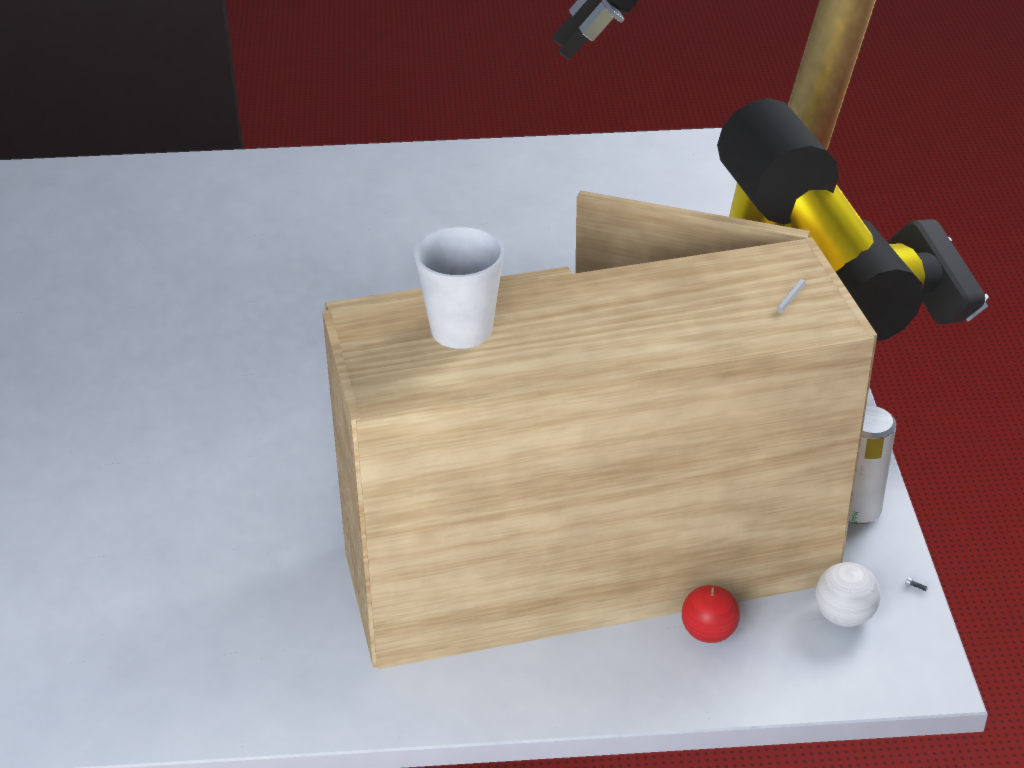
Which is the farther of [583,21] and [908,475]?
[908,475]

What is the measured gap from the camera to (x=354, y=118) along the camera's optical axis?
4.46 meters

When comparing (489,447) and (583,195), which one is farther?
(583,195)

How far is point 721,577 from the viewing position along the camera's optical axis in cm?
184.0

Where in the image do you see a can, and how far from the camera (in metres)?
[872,465], 1.900 metres

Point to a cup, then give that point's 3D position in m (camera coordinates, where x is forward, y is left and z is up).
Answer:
(460,296), at (1.624, 0.047, 0.081)

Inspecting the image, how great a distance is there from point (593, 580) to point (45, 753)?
0.57 meters

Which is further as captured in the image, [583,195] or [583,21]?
[583,21]

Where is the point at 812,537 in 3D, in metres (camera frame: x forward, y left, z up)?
(1.835, -0.313, -0.160)

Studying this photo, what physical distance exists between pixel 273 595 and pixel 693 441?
496 mm

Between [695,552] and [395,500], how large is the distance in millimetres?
337

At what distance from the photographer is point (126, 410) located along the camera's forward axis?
6.975 ft

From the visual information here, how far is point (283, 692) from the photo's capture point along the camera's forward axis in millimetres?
1779

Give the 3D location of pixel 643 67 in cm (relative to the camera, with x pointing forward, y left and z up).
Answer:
(464.9, -34.7, 83.5)

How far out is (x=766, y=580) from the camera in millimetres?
1860

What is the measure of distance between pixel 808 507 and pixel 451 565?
1.227ft

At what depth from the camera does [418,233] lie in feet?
7.92

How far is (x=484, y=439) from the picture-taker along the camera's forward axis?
164.2cm

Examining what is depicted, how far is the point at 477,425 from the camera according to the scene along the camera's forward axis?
5.344ft
